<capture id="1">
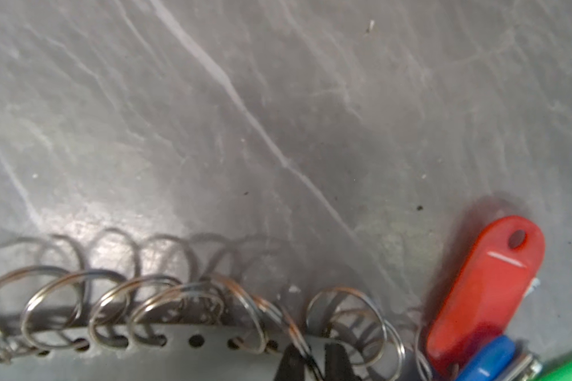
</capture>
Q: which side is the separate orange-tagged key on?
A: right
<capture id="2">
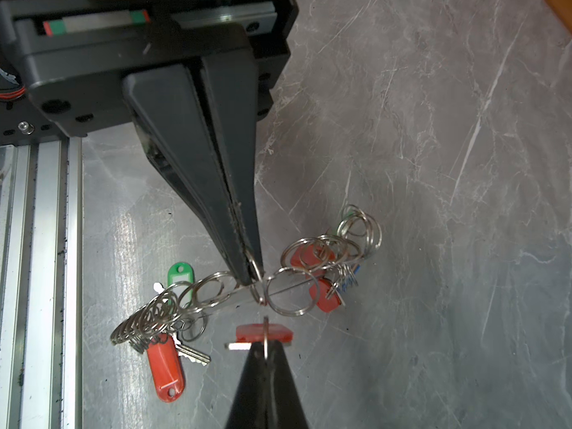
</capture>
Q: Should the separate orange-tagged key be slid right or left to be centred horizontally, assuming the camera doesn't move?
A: right
